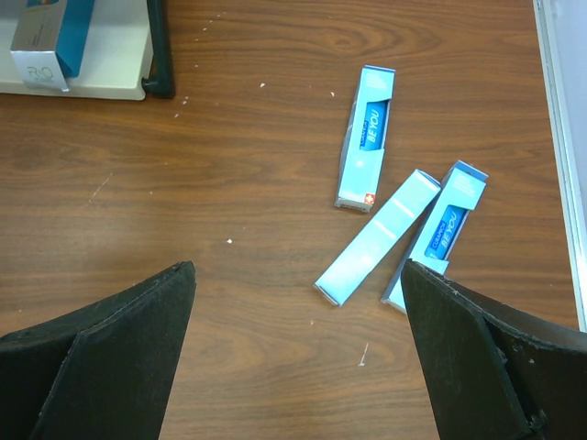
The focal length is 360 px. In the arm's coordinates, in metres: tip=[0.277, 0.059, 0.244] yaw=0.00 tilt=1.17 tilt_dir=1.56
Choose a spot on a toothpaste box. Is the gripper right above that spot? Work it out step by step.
Toothpaste box: at (363, 147)
Where the gripper would land: (298, 307)
Gap right in the picture ≈ 0.070 m
Gap up in the picture ≈ 0.165 m
Picture right, in the arm's axes = (cos(yaw), sin(yaw)) = (cos(0.00), sin(0.00)) = (1.000, 0.000)
Picture up, in the arm's axes = (-sin(yaw), cos(yaw)) = (0.000, 1.000)
Move = gap right × picture right + gap up × picture up = 0.070 × (1.000, 0.000) + 0.165 × (0.000, 1.000) = (0.070, 0.165) m
New position = tip + move = (0.277, 0.059) + (0.070, 0.165) = (0.347, 0.224) m
Length of the move = √(0.070² + 0.165²) = 0.179 m
Lined up (within 0.02 m)? 0.179 ≥ 0.02, so no
